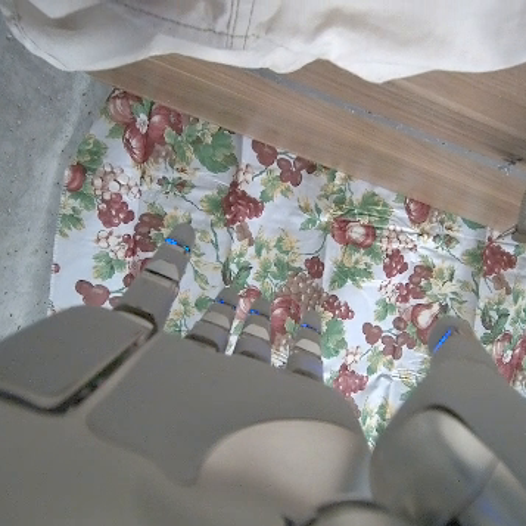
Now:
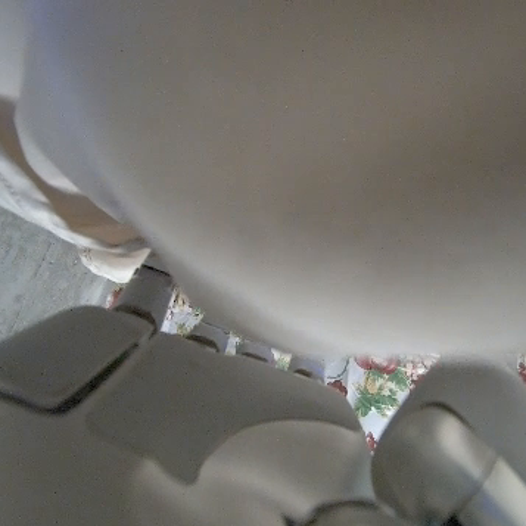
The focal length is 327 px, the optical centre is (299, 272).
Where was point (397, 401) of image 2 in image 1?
[371, 274]
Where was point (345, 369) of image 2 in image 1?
[323, 245]
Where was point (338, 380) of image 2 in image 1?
[315, 257]
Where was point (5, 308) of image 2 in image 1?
out of view
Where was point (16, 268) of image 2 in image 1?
out of view
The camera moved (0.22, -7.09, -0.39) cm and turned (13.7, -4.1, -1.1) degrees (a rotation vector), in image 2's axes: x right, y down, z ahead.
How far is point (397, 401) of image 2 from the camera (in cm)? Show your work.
In image 1: (371, 274)
Lens distortion: small, but non-square pixels can throw off triangulation
Depth by eye: about 65.0 cm
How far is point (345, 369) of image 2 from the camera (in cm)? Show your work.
In image 1: (323, 245)
Lens distortion: small, but non-square pixels can throw off triangulation
Depth by eye: about 66.0 cm
